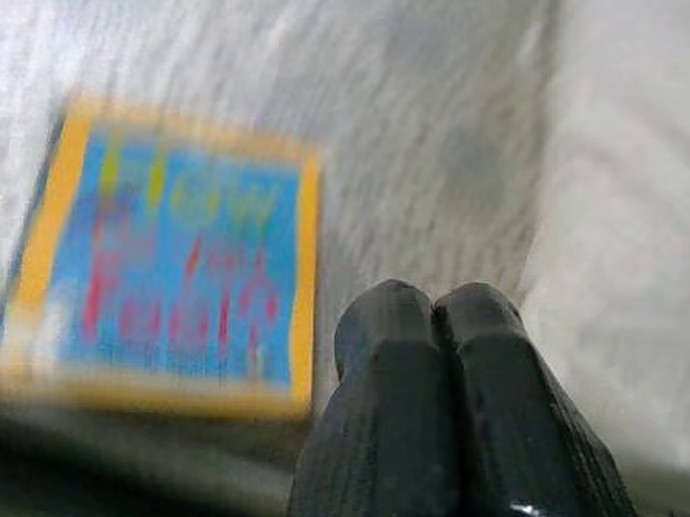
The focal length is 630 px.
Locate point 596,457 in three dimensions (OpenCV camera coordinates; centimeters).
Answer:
(2.7, 2.1, 6.4)

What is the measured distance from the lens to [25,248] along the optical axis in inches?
14.66

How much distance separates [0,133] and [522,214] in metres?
0.379

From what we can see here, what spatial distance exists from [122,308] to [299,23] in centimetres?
30.0

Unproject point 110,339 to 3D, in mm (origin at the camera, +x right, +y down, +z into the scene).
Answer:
(-131, 46, 357)

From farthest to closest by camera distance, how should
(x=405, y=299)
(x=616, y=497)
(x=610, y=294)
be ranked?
(x=610, y=294), (x=405, y=299), (x=616, y=497)

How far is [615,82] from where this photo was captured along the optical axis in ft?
1.417

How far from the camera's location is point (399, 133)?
50.9cm

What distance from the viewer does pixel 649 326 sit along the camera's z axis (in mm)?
335

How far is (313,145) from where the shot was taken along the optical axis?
0.477 m

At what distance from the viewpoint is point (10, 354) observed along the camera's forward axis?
338 millimetres

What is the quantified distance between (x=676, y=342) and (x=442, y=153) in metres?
0.246

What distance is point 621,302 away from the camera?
0.342 meters

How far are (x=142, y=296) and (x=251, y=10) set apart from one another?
28.0cm

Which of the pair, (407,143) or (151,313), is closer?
(151,313)

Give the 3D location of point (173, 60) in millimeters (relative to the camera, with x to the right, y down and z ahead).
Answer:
(-127, -147, 480)

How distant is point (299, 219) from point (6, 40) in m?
0.235

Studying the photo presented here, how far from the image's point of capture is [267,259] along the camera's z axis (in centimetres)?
41.0

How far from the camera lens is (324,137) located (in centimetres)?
48.4

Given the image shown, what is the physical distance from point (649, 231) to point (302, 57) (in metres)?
0.305

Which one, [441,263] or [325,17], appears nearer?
[441,263]

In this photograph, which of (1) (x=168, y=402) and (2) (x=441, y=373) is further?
(1) (x=168, y=402)

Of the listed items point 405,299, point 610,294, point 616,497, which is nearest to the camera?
point 616,497
